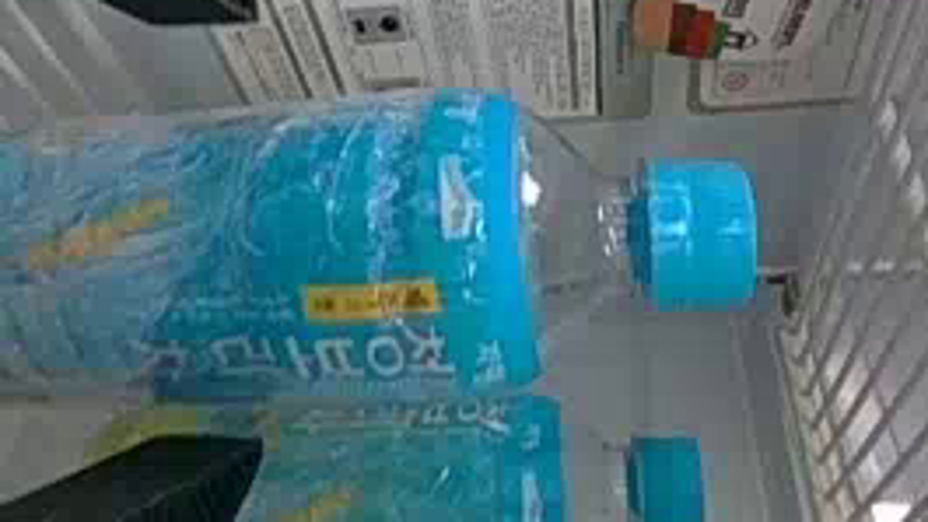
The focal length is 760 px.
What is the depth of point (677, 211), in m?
0.148
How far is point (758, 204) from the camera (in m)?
0.359
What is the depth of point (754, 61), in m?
0.283
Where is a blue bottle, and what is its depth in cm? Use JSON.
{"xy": [355, 250], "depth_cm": 13.4}
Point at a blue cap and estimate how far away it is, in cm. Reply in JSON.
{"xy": [663, 464], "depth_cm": 24.5}
